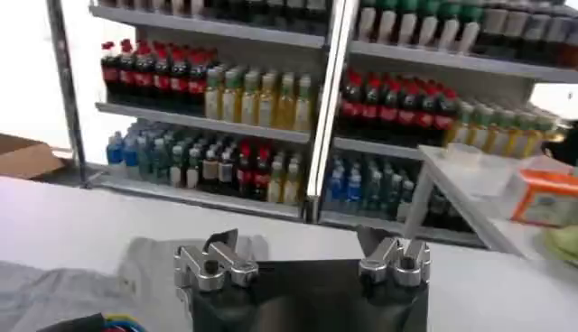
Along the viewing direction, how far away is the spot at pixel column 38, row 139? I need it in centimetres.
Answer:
around 206.5cm
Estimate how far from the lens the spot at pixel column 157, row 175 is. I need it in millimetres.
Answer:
around 1316mm
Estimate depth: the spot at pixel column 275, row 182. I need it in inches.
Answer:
around 50.2in
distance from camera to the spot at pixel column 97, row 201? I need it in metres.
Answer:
around 0.468m
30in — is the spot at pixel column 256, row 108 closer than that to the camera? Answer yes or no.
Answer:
no
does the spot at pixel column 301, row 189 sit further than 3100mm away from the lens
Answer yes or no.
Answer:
no
